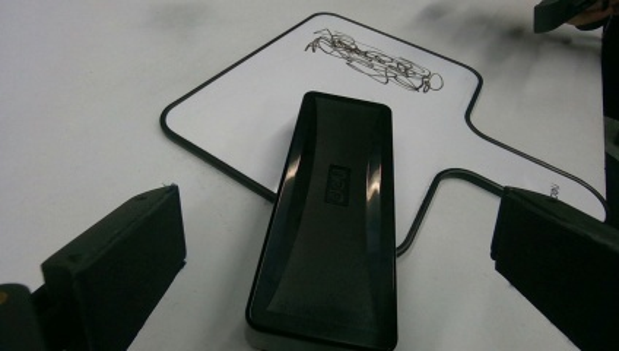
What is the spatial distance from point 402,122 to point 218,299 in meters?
0.16

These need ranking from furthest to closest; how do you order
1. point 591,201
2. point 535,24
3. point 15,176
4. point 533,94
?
point 533,94
point 535,24
point 591,201
point 15,176

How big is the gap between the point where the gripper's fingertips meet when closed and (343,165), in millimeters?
33

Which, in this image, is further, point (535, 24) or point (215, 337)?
point (535, 24)

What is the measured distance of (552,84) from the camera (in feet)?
0.91

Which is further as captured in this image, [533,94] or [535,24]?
[533,94]

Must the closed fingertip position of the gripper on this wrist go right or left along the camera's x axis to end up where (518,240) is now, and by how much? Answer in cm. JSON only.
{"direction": "right", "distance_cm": 4.3}

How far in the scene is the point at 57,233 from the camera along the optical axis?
14.3cm

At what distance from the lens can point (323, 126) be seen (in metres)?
0.16

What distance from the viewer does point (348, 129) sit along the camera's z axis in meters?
0.16

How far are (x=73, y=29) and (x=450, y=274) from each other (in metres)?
0.31

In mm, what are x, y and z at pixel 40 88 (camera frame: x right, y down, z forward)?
(-173, -56, 201)

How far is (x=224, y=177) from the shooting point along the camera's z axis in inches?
6.74

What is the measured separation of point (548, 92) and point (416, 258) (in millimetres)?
219

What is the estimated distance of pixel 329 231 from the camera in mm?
124

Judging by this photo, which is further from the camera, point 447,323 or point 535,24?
point 535,24

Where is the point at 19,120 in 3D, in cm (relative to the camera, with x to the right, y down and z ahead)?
(-16.8, -3.2, 18.2)

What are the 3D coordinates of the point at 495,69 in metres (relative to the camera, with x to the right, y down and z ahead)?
(0.167, -0.095, 0.283)

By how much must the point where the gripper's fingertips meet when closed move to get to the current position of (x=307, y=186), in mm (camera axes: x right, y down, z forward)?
(-11, -3, 22)

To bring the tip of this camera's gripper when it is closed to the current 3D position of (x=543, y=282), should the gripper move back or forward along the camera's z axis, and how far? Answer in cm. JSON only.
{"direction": "back", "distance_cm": 4.0}

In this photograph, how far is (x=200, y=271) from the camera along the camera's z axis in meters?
0.14

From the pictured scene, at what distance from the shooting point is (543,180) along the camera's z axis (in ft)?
0.63

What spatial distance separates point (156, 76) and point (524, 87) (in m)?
0.29

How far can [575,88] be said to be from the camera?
0.28 m

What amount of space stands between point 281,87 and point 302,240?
0.14 meters

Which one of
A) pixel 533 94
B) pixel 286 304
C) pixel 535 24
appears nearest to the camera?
pixel 286 304

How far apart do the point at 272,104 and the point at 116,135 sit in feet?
0.31
